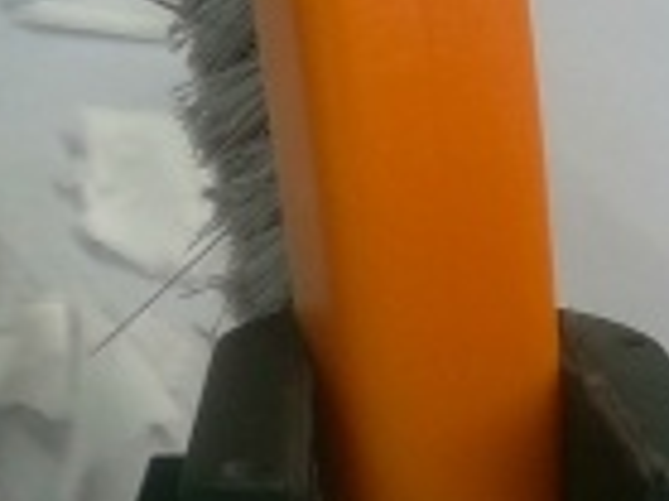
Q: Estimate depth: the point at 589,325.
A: It's about 10.5cm away.
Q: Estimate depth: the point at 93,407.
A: It's about 23.0cm away.
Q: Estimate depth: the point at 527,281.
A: It's about 9.0cm away.
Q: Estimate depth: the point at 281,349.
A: It's about 9.9cm away.
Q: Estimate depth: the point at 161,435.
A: It's about 22.9cm away.
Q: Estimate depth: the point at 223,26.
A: It's about 12.2cm away.
